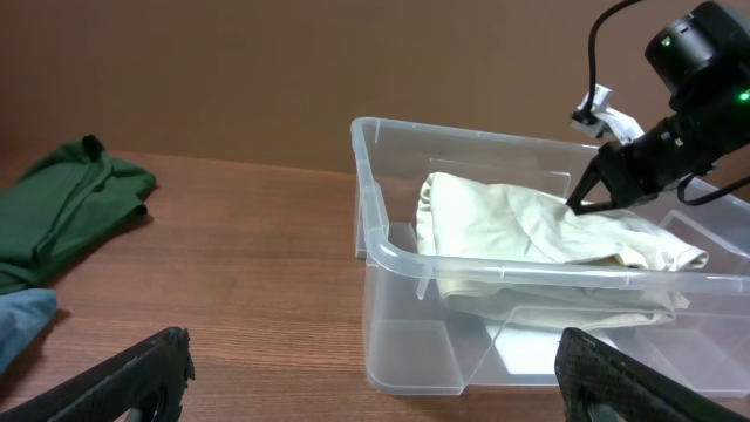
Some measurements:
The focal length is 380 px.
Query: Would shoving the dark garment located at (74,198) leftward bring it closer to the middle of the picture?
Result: no
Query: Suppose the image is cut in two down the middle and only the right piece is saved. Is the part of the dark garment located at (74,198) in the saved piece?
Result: no
